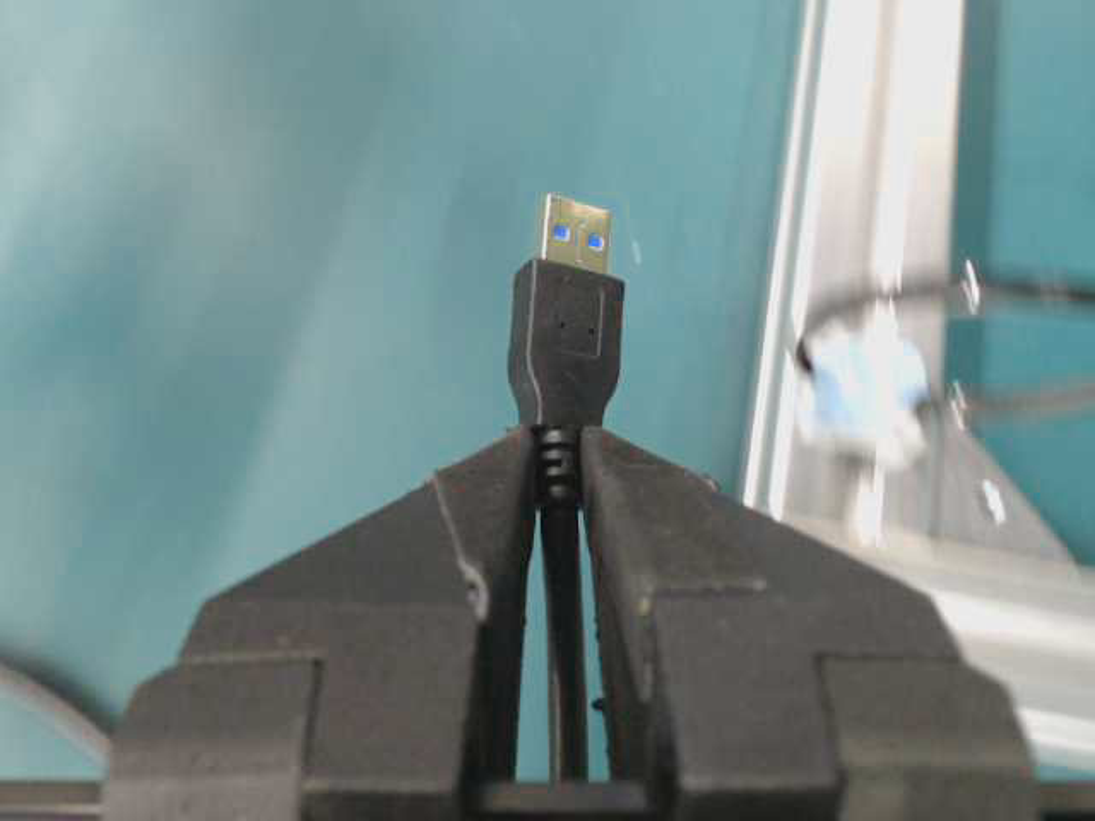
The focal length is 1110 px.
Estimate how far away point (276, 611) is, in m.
0.078
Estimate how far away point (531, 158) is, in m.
0.247
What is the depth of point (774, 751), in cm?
6.7
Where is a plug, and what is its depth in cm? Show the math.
Location: (565, 334)
Endpoints: (514, 307), (621, 317)
Size in pixels = √((621 − 514)² + (317 − 307)²) = 107 px
True size ≈ 1.6 cm
Distance from the camera = focal length × true size / size in pixels = 1110 × 1.6 / 107 = 16.6 cm
